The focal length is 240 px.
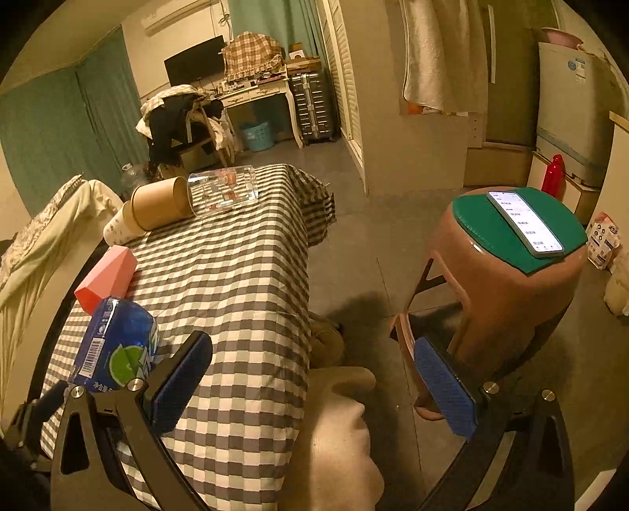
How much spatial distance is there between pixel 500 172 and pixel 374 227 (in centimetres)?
99.8

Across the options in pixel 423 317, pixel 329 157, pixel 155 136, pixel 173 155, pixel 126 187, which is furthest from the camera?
pixel 126 187

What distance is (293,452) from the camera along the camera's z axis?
144 mm

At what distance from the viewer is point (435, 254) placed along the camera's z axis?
377 mm

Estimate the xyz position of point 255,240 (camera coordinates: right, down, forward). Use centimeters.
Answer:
(-6.6, -2.7, 26.8)

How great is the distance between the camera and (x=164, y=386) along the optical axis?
0.062 metres

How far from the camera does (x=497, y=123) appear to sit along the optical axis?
0.920m

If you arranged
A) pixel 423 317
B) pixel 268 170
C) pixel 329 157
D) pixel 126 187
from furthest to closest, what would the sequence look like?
1. pixel 126 187
2. pixel 329 157
3. pixel 423 317
4. pixel 268 170

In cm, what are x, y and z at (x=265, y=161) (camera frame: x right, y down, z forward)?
(-43.6, -91.6, 200.8)

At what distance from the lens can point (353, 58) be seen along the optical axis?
759 millimetres

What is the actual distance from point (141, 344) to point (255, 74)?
97.39 inches

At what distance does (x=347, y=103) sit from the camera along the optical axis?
4.929 ft

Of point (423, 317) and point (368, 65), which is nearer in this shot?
point (423, 317)

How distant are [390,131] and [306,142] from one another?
4.340 feet

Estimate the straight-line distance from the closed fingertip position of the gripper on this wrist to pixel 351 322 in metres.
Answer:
0.653

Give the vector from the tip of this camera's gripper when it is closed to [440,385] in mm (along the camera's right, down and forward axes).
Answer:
(48, 10, -53)

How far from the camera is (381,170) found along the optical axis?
1.172m

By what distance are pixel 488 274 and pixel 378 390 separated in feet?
1.508

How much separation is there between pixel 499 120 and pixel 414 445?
159.2cm

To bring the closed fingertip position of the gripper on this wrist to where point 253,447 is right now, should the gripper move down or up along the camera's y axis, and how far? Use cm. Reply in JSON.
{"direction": "down", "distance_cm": 8.0}

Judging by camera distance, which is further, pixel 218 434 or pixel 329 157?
pixel 329 157

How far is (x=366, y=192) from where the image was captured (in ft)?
4.183

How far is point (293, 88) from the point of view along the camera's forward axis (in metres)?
1.725

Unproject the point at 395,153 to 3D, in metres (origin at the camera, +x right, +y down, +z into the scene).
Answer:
(0.412, -0.561, 1.097)

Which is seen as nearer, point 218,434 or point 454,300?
point 218,434

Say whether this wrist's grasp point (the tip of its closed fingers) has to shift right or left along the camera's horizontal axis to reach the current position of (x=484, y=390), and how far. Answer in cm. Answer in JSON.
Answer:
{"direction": "right", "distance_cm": 5.5}

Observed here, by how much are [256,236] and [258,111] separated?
2500mm
